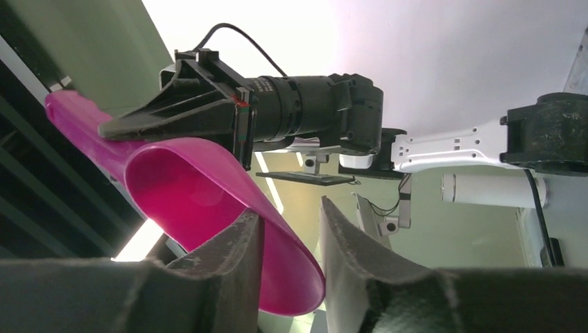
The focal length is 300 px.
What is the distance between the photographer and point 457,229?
3.242ft

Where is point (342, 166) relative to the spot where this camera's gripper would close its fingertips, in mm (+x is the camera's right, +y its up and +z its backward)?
(84, 18, -393)

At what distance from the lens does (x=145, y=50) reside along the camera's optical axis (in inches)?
62.07

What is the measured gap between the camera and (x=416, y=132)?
74.7 cm

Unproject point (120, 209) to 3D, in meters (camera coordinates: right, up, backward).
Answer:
(-1.178, -0.285, -1.993)

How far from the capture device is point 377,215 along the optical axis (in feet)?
2.757

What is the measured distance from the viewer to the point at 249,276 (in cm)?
8.6

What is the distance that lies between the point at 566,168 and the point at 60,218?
7.092 feet

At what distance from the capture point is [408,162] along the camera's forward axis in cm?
49.4

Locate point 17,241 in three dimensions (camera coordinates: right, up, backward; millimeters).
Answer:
(-1445, -389, -1534)

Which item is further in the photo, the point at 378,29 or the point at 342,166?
the point at 378,29

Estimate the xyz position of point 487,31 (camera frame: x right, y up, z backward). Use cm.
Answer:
(36.0, 25.4, -55.7)

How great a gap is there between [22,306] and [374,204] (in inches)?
34.08

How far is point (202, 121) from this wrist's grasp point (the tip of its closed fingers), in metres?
0.086

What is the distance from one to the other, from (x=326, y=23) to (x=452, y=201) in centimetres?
50.9

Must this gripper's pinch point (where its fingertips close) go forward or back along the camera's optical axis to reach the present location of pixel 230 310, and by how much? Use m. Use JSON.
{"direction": "back", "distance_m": 0.088}

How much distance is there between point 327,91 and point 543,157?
0.816 ft

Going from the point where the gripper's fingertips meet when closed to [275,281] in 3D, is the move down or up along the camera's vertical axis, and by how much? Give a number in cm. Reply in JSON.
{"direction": "down", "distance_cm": 4.0}

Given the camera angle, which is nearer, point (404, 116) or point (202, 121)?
point (202, 121)

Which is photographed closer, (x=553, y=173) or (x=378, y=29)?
(x=553, y=173)

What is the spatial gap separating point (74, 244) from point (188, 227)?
2.050 meters

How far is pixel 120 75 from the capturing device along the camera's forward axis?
1620 mm

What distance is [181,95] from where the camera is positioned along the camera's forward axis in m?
0.221

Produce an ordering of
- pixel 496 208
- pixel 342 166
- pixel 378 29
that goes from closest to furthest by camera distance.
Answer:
pixel 342 166 < pixel 378 29 < pixel 496 208

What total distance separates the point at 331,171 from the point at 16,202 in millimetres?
1679

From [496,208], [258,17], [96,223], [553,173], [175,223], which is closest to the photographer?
[175,223]

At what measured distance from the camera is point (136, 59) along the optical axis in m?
1.587
